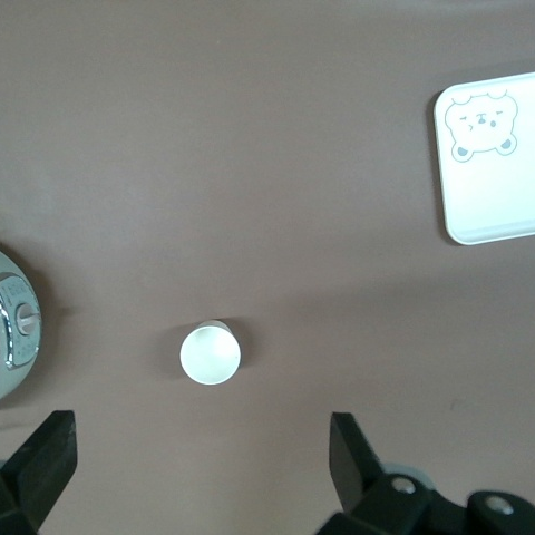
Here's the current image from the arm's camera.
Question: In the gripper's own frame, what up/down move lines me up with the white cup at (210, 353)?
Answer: 7.6 cm down

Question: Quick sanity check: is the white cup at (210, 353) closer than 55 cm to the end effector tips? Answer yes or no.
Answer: Yes

